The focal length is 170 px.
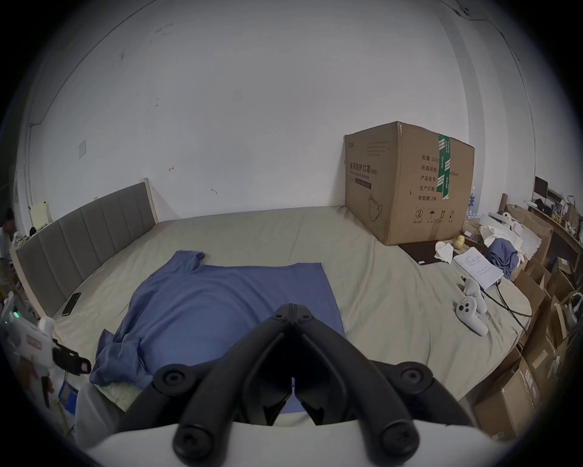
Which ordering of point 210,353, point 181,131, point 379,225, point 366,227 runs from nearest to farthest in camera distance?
point 210,353 < point 379,225 < point 366,227 < point 181,131

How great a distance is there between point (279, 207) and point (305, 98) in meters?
0.775

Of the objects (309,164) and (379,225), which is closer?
(379,225)

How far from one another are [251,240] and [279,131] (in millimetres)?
733

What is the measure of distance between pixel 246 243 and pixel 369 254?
504 mm

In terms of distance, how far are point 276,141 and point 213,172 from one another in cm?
47.7

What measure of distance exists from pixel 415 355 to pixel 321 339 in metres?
0.359

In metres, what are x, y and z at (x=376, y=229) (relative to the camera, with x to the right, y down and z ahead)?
(0.392, -0.022, 0.729)

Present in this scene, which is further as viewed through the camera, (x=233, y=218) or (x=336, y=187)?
(x=336, y=187)

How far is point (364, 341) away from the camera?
0.298 meters

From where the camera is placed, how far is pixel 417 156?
1.626 ft

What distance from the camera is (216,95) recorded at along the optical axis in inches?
33.14

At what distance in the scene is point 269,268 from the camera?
21.80 inches

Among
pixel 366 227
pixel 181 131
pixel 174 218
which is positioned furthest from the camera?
pixel 174 218

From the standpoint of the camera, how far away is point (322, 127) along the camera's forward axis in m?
0.986

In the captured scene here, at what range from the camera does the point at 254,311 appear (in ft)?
1.280

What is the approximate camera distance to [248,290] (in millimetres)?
456

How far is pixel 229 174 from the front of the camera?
1087 mm

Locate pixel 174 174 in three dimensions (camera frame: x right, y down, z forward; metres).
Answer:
(-0.871, -0.438, 1.049)

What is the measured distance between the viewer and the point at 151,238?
857 mm

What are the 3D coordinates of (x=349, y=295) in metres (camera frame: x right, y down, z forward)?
(0.154, 0.164, 0.426)

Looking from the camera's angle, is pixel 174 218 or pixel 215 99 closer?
pixel 215 99

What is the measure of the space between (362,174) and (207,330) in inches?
37.20
